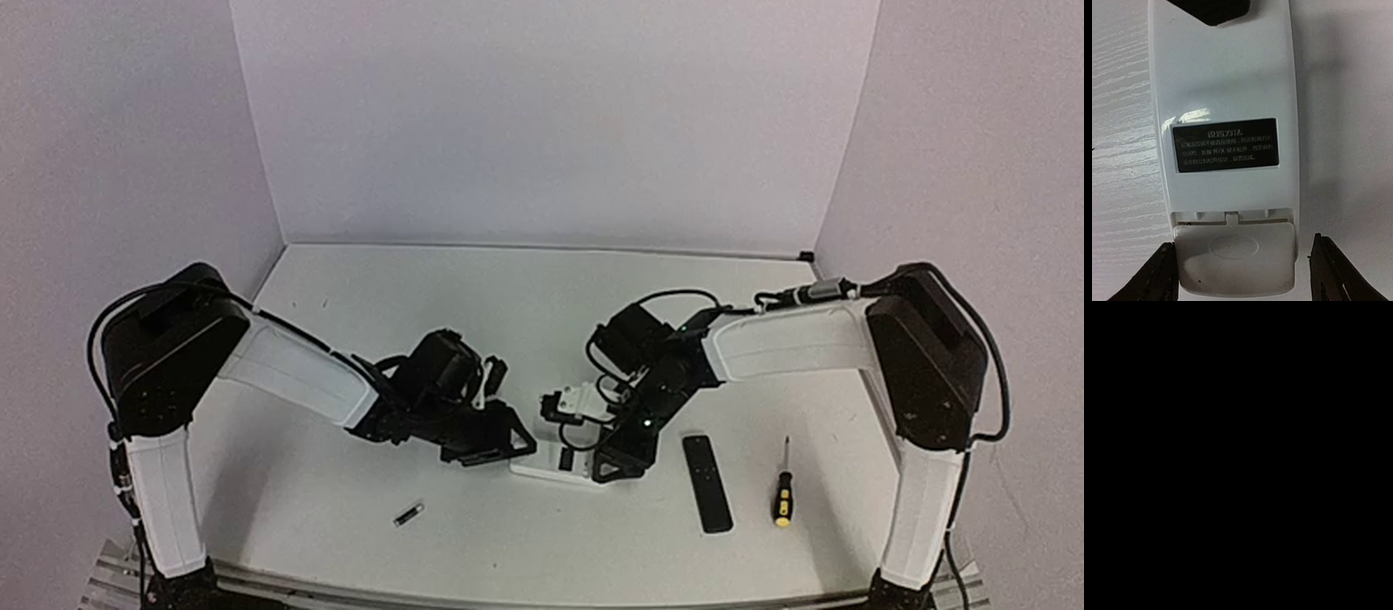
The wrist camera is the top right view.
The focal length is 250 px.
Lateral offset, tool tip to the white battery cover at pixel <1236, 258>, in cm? 0.3cm to the left
